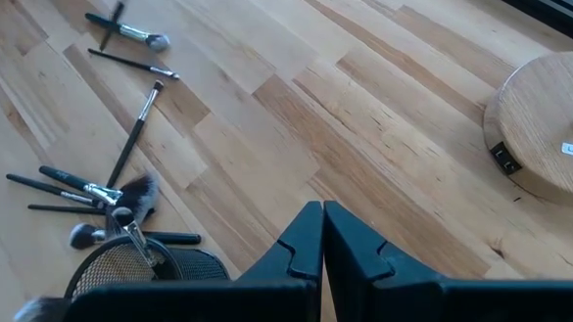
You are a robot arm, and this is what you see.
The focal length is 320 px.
How far do you reckon the surface at x=315, y=260 is from the surface at x=563, y=171?

0.290 meters.

How far into the scene is the surface at x=317, y=262, counting from the camera?

0.065 meters.

Estimate how far from the lens the surface at x=320, y=84 is.

0.351 meters.

